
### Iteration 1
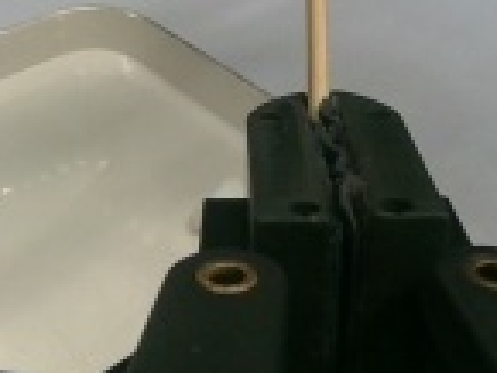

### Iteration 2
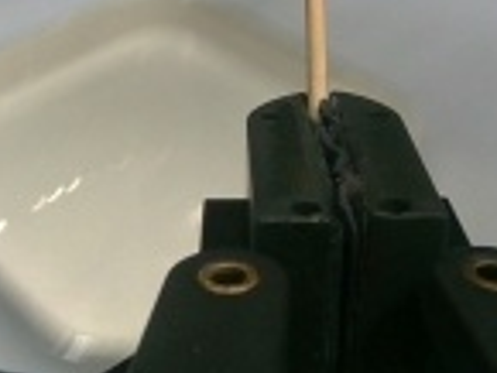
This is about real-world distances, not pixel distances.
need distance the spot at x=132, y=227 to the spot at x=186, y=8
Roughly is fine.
The estimated distance from the spot at x=186, y=8 to the spot at x=132, y=227 is 5 inches.
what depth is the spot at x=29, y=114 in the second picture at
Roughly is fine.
The range from the camera to the spot at x=29, y=114 in the second picture is 11 inches.
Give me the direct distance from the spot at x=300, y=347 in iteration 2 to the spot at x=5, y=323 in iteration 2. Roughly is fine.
Between the spot at x=300, y=347 in iteration 2 and the spot at x=5, y=323 in iteration 2, the distance is 6 inches.
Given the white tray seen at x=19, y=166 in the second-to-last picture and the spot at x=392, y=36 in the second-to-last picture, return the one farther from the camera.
Depth comparison of the white tray seen at x=19, y=166 in the second-to-last picture and the spot at x=392, y=36 in the second-to-last picture: the farther is the spot at x=392, y=36 in the second-to-last picture.
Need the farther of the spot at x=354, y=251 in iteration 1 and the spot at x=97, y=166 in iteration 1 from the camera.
Of the two, the spot at x=354, y=251 in iteration 1 and the spot at x=97, y=166 in iteration 1, the farther is the spot at x=97, y=166 in iteration 1.
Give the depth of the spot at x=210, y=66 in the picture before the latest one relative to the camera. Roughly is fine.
From where the picture was taken, the spot at x=210, y=66 in the picture before the latest one is about 12 inches away.
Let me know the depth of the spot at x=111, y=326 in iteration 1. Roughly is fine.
Measured from the camera, the spot at x=111, y=326 in iteration 1 is 9 inches away.
